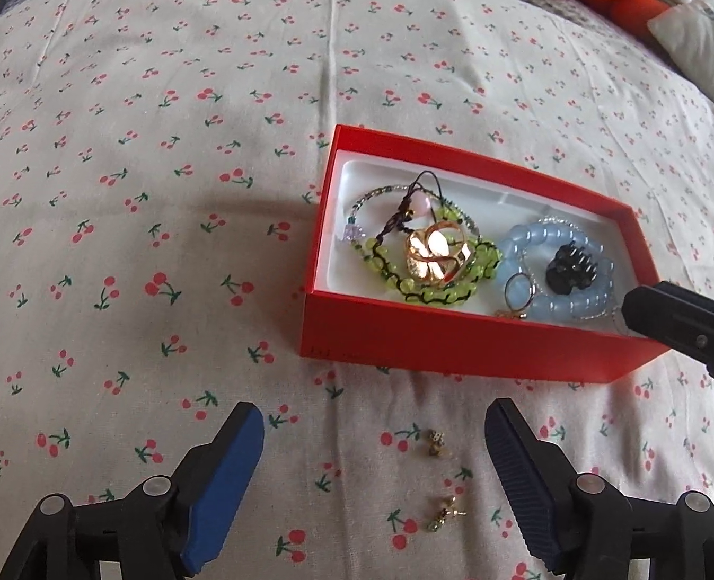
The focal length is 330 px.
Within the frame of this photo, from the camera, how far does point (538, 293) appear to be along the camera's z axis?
16.3 cm

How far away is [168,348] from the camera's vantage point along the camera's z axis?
156 mm

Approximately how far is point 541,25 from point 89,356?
1.787 feet

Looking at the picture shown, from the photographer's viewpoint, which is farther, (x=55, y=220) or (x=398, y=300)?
(x=55, y=220)

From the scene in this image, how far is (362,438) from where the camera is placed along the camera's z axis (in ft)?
0.518

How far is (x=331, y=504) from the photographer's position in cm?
14.1

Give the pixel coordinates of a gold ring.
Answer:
(514,293)

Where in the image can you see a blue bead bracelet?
(558, 265)

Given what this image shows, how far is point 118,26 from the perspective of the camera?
25.9 centimetres

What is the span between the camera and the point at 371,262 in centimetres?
15.4

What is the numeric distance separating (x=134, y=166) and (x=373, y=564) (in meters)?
0.246

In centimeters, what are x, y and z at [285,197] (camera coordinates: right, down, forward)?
(-4.0, -5.1, 20.8)

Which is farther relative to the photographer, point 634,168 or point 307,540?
point 634,168

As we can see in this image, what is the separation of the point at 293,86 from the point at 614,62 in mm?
451

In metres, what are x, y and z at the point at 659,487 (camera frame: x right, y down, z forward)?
(0.177, 0.117, 0.153)

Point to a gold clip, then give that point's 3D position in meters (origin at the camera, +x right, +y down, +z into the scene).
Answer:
(435, 255), at (0.033, -0.015, 0.160)

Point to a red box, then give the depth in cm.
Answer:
(446, 347), 15.2 cm

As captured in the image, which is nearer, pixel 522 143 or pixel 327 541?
pixel 327 541

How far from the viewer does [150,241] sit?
0.580 feet

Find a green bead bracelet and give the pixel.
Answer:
[430,289]

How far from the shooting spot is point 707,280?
0.247 m

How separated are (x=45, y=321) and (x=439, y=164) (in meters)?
0.216
